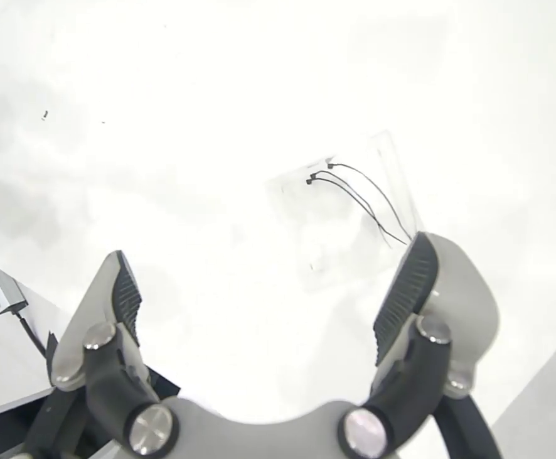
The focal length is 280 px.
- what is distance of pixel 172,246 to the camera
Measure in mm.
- 282 millimeters
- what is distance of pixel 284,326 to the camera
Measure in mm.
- 267 millimeters
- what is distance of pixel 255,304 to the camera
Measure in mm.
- 271 millimeters
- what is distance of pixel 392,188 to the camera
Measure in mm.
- 232 millimeters
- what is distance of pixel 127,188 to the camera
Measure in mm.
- 284 millimeters
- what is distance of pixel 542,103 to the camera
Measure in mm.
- 205 millimeters
